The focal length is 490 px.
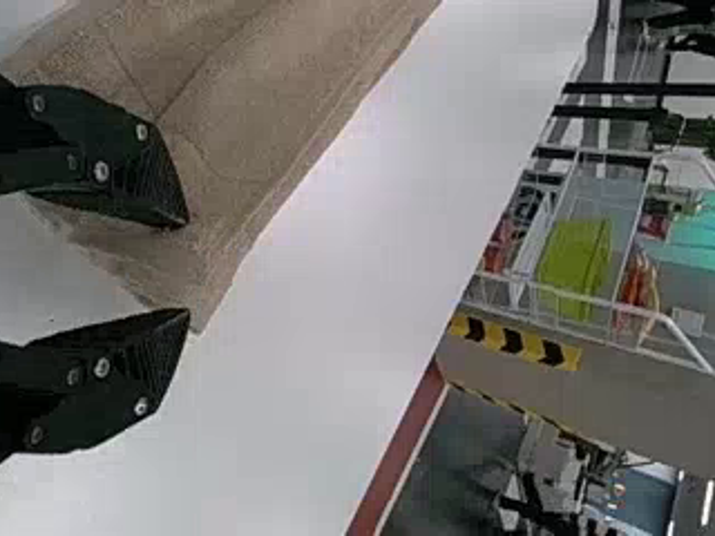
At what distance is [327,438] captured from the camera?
0.471m

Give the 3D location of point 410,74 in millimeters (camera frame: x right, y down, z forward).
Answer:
(48, -179, 448)

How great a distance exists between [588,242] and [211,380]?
5.559ft

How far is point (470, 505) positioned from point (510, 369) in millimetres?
2579

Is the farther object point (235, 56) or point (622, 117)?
point (622, 117)

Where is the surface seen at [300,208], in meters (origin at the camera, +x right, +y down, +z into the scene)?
(-0.042, -0.044, 0.361)

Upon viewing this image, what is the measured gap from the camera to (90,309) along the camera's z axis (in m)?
0.244

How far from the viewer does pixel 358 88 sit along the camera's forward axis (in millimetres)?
365

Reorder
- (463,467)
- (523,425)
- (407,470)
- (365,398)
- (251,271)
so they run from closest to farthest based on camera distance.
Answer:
(251,271)
(365,398)
(407,470)
(463,467)
(523,425)

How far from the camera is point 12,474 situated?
23.0 centimetres

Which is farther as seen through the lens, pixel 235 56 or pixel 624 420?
pixel 624 420

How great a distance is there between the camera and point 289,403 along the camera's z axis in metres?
0.406

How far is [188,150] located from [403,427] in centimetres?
275.2

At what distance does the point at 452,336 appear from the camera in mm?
2631

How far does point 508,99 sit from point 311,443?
52.4cm

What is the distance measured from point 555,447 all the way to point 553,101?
6.491 m

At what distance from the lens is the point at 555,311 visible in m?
1.821

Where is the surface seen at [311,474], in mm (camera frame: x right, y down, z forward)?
(-44, 197, 462)

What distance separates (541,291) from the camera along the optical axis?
5.861 feet

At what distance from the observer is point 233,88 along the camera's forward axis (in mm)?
279

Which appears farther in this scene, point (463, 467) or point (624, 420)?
point (463, 467)

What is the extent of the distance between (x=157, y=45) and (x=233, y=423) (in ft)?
0.825

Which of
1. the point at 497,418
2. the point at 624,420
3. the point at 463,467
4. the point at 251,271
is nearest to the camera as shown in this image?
the point at 251,271
